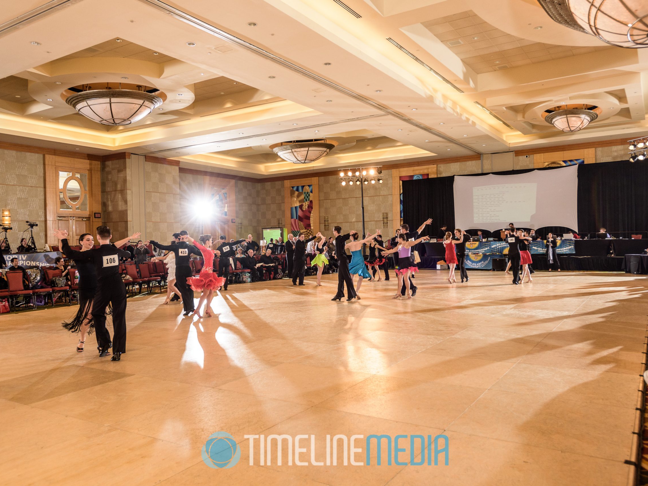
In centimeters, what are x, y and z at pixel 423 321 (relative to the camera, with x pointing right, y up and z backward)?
(157, -123, -753)

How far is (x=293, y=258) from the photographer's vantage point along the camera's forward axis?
48.2 ft

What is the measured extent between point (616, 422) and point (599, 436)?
1.07 ft

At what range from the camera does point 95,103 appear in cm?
1067

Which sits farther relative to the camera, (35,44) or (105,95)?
(105,95)

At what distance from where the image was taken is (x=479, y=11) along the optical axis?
7.49 m

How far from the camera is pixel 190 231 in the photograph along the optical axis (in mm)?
21231

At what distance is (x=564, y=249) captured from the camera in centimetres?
1687

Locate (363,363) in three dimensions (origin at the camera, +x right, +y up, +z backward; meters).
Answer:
(0.43, -1.30, -5.15)

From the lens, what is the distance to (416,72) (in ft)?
34.4

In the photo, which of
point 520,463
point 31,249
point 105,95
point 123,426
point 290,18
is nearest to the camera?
point 520,463

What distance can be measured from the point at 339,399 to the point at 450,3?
6146 millimetres

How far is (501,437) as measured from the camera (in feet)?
10.5

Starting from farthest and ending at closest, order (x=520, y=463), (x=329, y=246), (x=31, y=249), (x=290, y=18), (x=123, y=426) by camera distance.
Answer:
(x=329, y=246)
(x=31, y=249)
(x=290, y=18)
(x=123, y=426)
(x=520, y=463)

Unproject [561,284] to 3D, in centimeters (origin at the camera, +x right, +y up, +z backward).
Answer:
(619, -107, -1245)

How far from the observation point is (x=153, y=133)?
50.1 ft

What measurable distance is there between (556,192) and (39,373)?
1723 centimetres

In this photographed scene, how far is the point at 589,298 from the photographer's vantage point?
31.6ft

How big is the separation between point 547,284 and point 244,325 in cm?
864

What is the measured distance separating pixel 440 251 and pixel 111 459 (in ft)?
54.9

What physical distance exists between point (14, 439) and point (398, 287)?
7922 mm

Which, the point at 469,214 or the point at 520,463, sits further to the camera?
the point at 469,214

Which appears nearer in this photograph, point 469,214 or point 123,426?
point 123,426
